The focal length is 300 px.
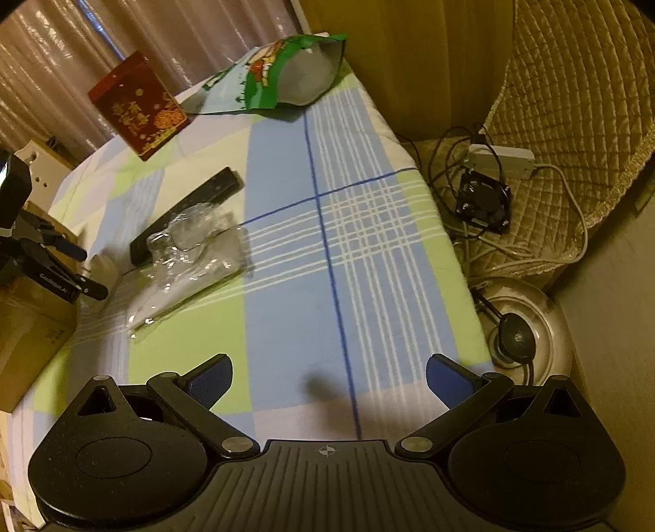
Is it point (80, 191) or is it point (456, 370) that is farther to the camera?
point (80, 191)

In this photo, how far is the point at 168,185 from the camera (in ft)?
1.200

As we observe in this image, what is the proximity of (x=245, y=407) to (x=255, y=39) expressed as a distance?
1.511 metres

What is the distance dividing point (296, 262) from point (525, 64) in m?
0.662

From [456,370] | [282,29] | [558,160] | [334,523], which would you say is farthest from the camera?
[282,29]

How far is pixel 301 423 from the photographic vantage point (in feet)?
0.642

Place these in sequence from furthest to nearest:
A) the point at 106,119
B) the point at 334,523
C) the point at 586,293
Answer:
the point at 586,293 > the point at 106,119 > the point at 334,523

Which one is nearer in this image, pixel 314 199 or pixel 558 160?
pixel 314 199

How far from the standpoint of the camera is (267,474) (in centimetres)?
4.8

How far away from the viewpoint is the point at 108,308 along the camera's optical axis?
12.12 inches

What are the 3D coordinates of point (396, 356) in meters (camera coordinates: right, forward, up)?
(0.046, 0.197, -0.049)

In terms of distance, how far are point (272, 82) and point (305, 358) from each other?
12.20 inches

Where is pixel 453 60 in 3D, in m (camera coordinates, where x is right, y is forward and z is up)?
(0.314, 0.562, 0.551)

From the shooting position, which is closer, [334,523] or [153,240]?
[334,523]

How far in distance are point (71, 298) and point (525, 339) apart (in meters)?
0.468

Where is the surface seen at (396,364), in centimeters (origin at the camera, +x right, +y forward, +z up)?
(4.6, 19.5, -5.4)

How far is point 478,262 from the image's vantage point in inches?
20.74

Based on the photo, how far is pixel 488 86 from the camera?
24.72 inches

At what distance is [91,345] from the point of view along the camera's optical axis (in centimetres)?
29.3

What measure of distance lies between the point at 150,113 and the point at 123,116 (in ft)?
0.152

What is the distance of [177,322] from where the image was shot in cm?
26.4

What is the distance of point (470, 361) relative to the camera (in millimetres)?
180

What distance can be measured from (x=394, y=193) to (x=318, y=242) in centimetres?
7.9
